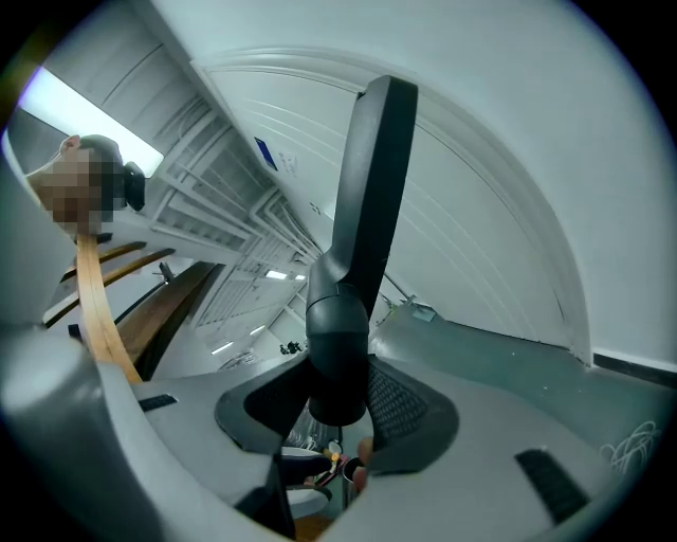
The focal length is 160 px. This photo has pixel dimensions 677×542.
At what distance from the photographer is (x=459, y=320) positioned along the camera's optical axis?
2.876 feet

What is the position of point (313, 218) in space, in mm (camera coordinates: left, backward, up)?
(327, -1903, 686)

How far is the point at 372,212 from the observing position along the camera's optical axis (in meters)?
0.094

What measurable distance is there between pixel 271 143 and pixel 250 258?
2248mm

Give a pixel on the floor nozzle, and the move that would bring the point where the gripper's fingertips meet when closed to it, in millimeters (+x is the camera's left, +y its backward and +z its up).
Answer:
[365,212], offset (-23, 13, 91)

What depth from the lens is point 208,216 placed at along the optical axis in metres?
1.391

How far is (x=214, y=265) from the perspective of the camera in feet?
6.277

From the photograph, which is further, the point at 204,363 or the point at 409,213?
the point at 204,363

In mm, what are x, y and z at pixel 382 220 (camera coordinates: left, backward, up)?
(-26, -95, 33)

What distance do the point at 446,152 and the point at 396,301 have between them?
269.1cm

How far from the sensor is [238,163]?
1447mm

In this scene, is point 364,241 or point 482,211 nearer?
point 364,241

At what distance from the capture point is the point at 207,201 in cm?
123.3

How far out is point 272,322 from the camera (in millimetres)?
5160

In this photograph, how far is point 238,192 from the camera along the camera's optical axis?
5.713ft

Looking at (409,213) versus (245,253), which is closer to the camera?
(409,213)

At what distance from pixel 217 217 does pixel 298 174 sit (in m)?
1.313

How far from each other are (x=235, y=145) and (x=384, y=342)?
2.744 meters
